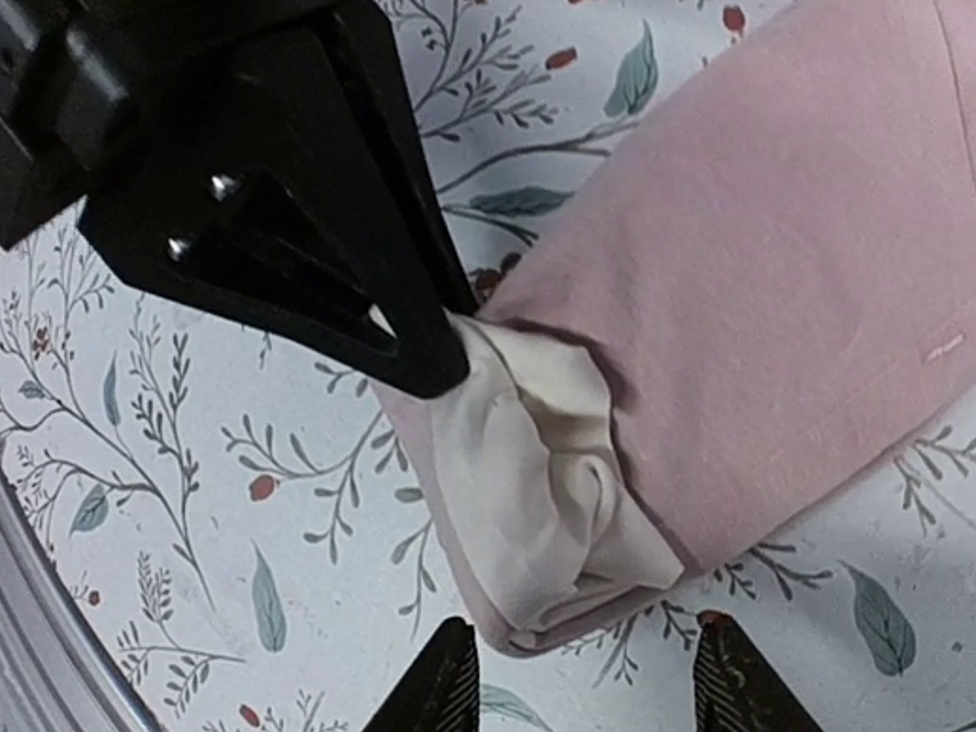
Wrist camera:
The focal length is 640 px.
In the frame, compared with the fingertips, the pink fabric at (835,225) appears higher.
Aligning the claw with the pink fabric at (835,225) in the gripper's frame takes 0.054 m to the right and 0.050 m up.
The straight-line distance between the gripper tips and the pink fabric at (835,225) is 0.095 m.
